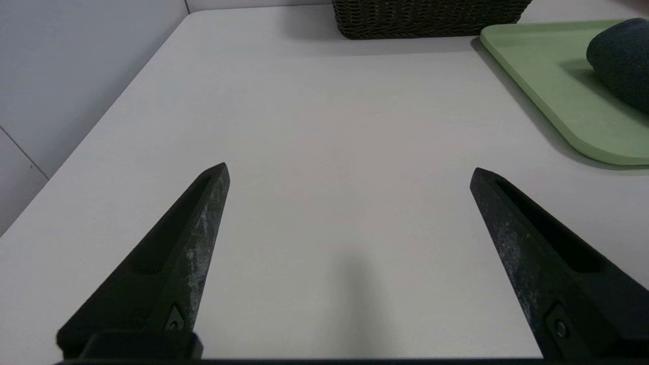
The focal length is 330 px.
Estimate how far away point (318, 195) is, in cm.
24.0
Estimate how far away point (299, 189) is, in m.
0.246
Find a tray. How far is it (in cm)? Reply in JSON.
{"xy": [537, 51], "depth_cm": 38.9}
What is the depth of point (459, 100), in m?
0.324
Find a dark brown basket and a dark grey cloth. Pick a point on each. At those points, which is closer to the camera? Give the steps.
Dark brown basket: pixel (370, 19), depth ≈ 41.2 cm
Dark grey cloth: pixel (618, 48), depth ≈ 30.5 cm
Compare the depths: 30.5 < 41.2
Closer to the camera: dark grey cloth
